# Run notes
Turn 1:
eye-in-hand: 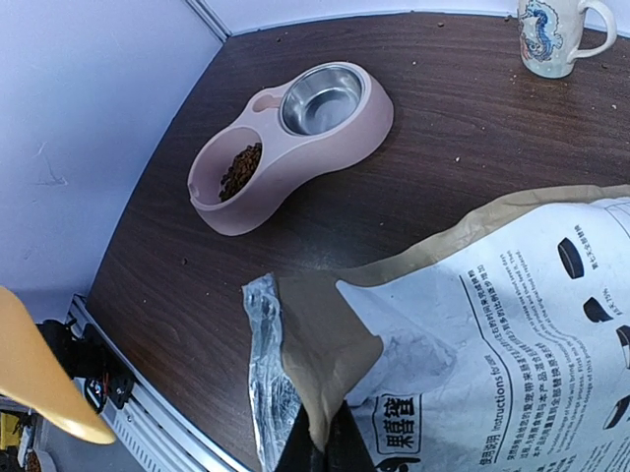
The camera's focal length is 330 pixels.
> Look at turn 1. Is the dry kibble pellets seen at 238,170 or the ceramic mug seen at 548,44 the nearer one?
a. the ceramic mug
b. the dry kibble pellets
a
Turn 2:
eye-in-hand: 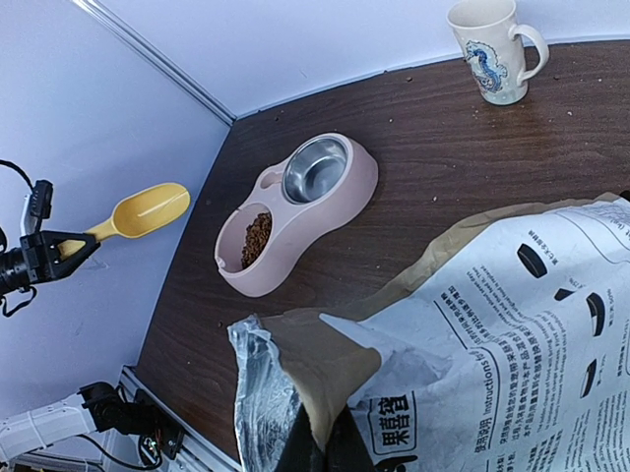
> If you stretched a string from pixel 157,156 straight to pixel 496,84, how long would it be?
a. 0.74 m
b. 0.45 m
a
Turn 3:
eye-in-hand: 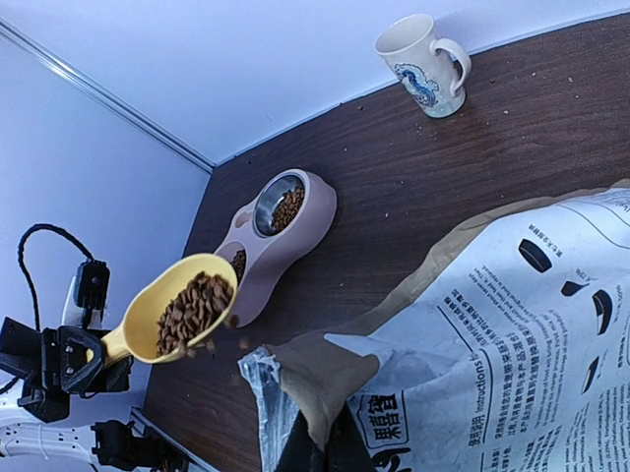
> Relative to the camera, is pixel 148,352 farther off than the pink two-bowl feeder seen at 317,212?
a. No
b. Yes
a
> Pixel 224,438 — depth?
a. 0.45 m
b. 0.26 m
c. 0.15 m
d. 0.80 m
a
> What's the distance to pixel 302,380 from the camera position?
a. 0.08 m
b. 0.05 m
a
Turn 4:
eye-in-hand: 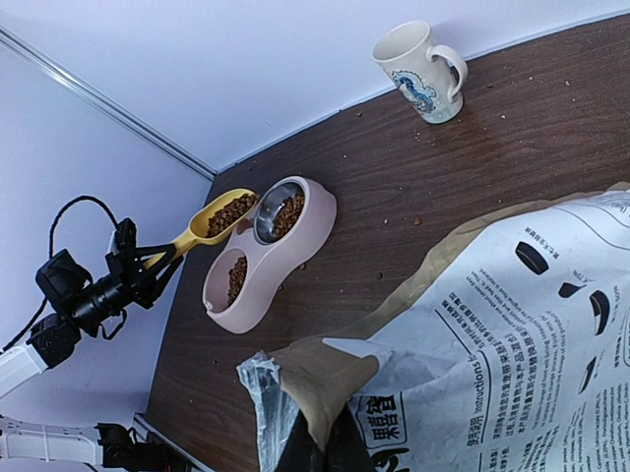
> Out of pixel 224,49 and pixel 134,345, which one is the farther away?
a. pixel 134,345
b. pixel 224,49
a
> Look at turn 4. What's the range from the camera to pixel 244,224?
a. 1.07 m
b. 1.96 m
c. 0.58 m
c
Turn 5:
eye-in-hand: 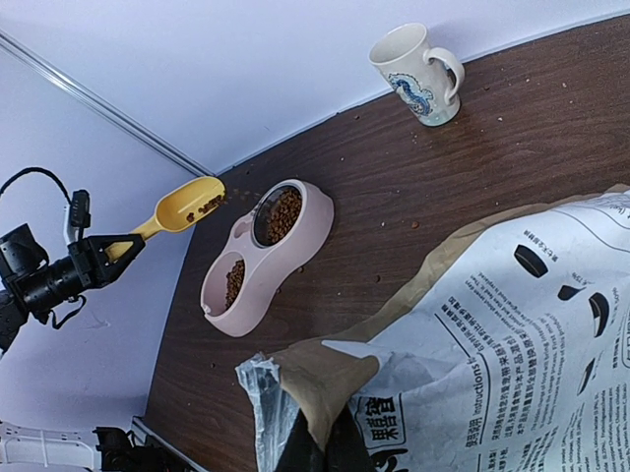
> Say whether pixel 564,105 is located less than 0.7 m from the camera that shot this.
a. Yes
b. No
a
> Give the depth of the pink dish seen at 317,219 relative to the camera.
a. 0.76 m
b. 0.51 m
b
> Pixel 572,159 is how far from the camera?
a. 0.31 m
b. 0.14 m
a
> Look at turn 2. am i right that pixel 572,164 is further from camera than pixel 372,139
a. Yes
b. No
b
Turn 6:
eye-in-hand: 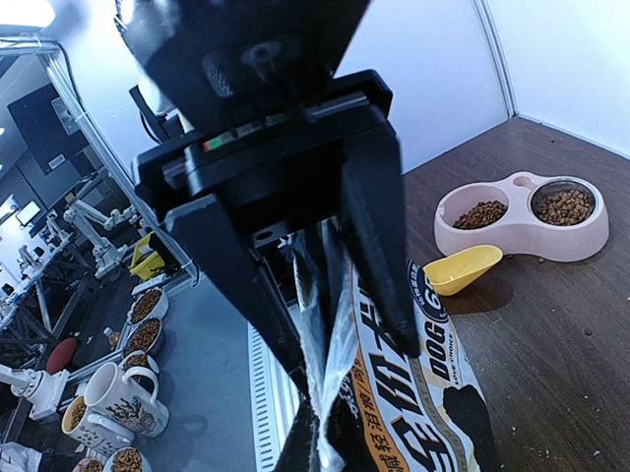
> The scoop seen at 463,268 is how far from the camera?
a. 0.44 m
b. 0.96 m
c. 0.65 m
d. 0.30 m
a
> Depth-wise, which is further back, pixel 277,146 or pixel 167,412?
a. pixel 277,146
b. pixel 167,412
b
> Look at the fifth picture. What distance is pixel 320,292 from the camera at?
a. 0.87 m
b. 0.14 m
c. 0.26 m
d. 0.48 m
d
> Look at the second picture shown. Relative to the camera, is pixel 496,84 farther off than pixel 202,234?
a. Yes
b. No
b
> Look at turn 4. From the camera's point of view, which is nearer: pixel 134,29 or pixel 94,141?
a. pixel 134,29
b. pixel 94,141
a
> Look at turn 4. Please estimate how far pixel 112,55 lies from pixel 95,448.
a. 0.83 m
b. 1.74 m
a
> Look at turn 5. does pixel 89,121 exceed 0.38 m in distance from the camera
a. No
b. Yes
b
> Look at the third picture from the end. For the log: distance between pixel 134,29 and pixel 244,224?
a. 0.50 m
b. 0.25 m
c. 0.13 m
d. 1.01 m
a
